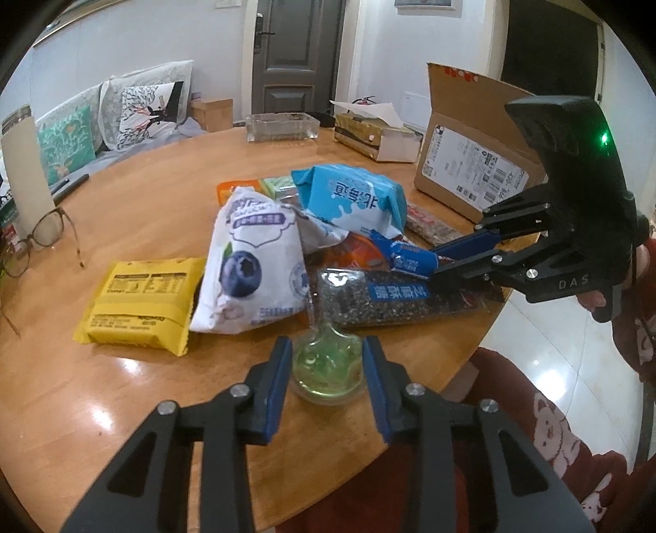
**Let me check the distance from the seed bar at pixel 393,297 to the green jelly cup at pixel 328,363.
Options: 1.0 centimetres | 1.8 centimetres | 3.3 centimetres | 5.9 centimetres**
5.9 centimetres

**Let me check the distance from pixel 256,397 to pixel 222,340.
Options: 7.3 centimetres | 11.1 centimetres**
7.3 centimetres

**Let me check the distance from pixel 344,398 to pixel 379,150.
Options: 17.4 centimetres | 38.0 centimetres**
38.0 centimetres

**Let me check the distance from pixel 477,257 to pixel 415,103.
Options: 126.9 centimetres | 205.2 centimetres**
205.2 centimetres

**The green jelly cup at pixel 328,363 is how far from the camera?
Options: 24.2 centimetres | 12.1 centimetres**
12.1 centimetres

